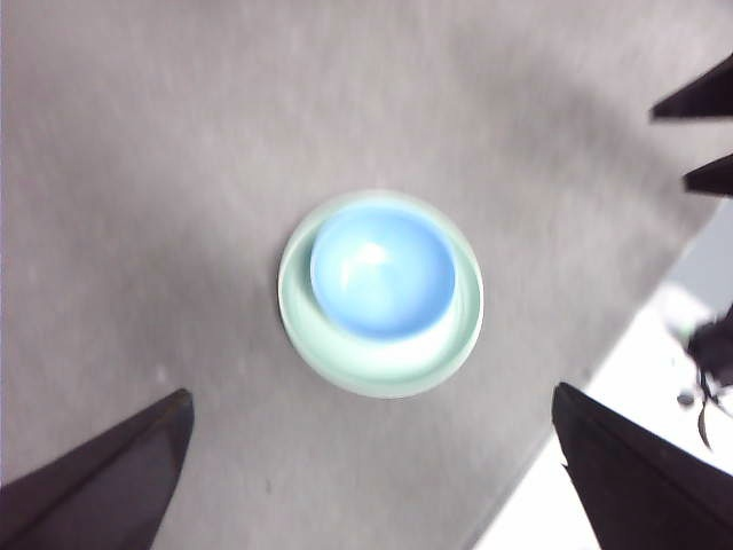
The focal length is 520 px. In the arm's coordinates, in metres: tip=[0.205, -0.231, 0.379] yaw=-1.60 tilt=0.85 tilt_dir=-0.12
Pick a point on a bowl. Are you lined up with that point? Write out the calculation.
Bowl: at (380, 269)
Spot straight below the gripper: (334, 512)
Error right in the image ~ 0.039 m
Error up in the image ~ 0.226 m
Image right, in the arm's axes = (cos(yaw), sin(yaw)) = (cos(-1.60), sin(-1.60)) = (-0.029, -1.000)
Image up, in the arm's axes = (-sin(yaw), cos(yaw)) = (1.000, -0.029)
Move = error right * image right + error up * image up = 0.039 * (-0.029, -1.000) + 0.226 * (1.000, -0.029) = (0.225, -0.046) m
New position = tip + move = (0.205, -0.231) + (0.225, -0.046) = (0.430, -0.277) m
Length of the move = sqrt(0.225**2 + (-0.046)**2) = 0.230 m
Lined up (within 0.02 m)? 0.230 >= 0.02, so no
